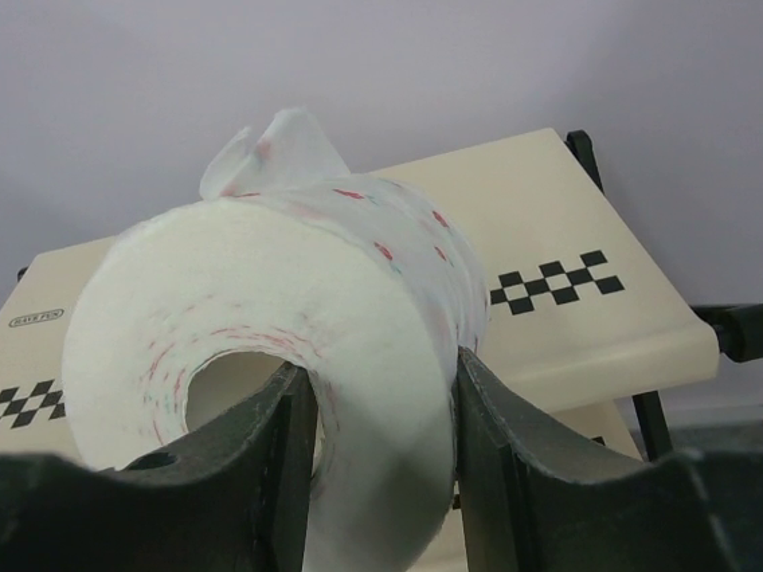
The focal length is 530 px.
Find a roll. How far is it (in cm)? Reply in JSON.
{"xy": [341, 277], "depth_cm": 11.8}
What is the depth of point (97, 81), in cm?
45.9
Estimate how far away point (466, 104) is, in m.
0.456
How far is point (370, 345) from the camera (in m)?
0.119
